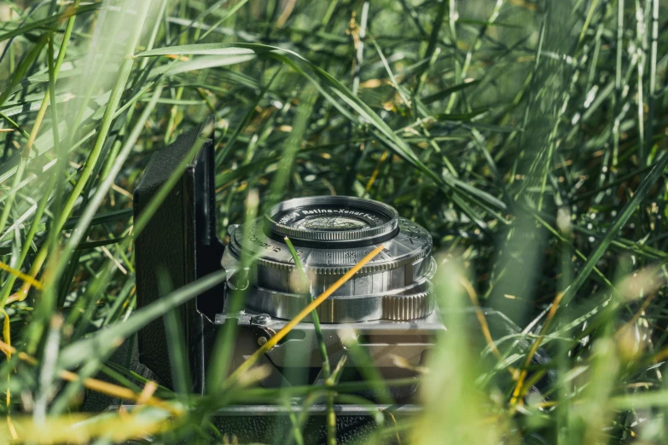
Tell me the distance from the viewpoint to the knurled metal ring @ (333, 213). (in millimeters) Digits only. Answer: 273
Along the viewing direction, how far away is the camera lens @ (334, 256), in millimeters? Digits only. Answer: 247
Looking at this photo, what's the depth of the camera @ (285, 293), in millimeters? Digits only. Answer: 246
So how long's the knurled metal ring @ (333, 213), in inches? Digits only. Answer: 1.3
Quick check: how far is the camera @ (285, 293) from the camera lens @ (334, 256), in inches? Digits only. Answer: 0.6
